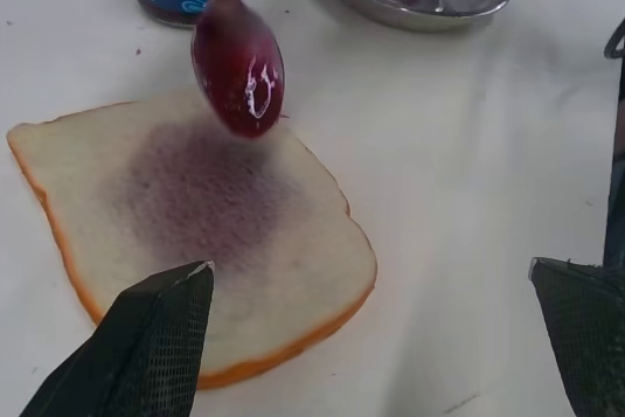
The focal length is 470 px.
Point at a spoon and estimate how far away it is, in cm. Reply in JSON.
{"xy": [236, 56], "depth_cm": 14.7}
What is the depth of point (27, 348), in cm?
13.8
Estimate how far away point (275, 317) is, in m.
0.146
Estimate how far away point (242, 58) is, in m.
0.147
